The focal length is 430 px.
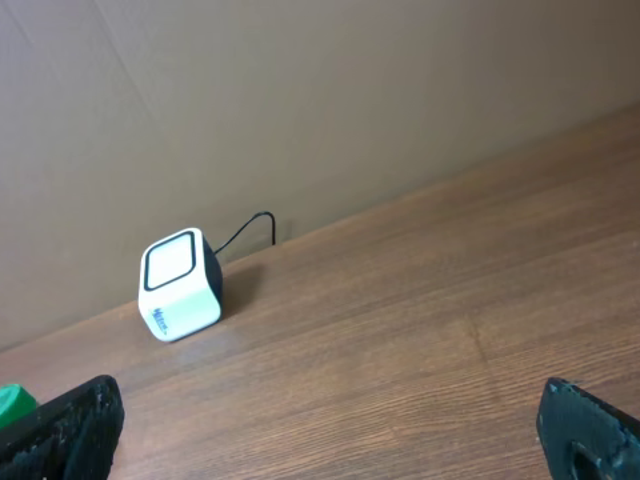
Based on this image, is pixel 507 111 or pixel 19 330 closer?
pixel 507 111

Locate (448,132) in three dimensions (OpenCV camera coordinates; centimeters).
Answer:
(17.9, -14.9, 59.5)

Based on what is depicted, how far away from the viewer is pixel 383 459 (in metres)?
0.28

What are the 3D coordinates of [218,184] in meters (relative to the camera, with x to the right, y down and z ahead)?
(-0.147, -0.080, 0.629)

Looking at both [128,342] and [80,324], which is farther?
[80,324]

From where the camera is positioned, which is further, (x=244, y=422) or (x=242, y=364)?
(x=242, y=364)

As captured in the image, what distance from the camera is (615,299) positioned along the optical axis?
310 millimetres

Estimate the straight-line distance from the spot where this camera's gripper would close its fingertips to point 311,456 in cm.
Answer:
24.2

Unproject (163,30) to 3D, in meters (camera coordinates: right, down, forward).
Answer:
(-0.195, -0.263, 0.541)

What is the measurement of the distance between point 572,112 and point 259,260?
18.96 inches

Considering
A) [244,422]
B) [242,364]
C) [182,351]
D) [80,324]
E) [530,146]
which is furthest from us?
[80,324]

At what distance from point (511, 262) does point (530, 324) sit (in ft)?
0.28

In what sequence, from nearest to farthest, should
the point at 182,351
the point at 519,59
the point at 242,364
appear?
the point at 242,364 < the point at 182,351 < the point at 519,59

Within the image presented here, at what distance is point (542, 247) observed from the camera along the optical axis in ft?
1.29

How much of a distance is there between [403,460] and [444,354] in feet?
0.30

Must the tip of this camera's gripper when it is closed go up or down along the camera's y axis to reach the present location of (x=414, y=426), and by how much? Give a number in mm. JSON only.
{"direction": "down", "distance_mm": 92}

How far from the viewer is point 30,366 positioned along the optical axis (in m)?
0.65

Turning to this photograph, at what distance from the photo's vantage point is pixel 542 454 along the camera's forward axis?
0.24 m

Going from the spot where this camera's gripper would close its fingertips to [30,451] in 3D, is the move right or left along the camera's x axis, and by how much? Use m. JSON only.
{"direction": "left", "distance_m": 0.048}

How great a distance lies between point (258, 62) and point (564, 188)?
399 mm

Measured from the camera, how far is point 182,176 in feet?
2.05

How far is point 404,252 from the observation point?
1.602 ft

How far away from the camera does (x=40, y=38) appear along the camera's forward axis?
54.6cm

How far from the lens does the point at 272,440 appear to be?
1.094 feet

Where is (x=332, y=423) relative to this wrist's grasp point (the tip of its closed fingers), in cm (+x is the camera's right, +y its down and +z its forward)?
(0.8, 10.3, 22.8)

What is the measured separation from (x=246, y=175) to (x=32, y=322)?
454 millimetres

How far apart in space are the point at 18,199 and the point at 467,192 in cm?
63.7
